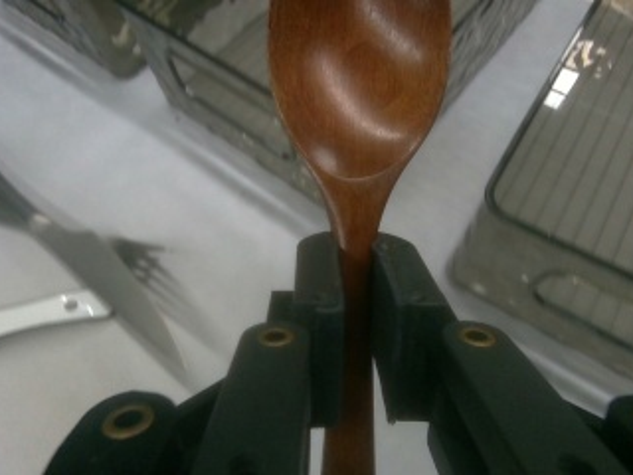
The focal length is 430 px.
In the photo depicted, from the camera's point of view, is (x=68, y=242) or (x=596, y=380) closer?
(x=596, y=380)

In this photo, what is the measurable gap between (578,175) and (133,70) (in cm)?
28.5

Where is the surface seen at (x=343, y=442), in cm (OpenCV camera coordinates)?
(0.5, 4.2, 8.8)

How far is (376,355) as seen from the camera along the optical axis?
0.270ft

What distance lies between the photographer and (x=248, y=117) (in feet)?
0.69

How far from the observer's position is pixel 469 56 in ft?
0.76

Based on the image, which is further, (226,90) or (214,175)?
(214,175)

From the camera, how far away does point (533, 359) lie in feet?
0.67

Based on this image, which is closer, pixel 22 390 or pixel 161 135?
pixel 22 390

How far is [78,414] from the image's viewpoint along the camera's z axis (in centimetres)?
20.3

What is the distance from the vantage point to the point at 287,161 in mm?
223

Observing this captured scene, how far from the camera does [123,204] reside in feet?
0.82

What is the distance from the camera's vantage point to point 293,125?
8.2 cm

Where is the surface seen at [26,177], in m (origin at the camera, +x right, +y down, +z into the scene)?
(-0.177, -0.037, 0.260)

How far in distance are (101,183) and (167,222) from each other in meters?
0.05

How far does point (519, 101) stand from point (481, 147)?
4.3 centimetres

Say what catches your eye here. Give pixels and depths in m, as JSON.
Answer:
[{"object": "brown wooden spoon", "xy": [357, 97], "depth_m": 0.081}]

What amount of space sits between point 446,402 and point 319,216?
0.580ft
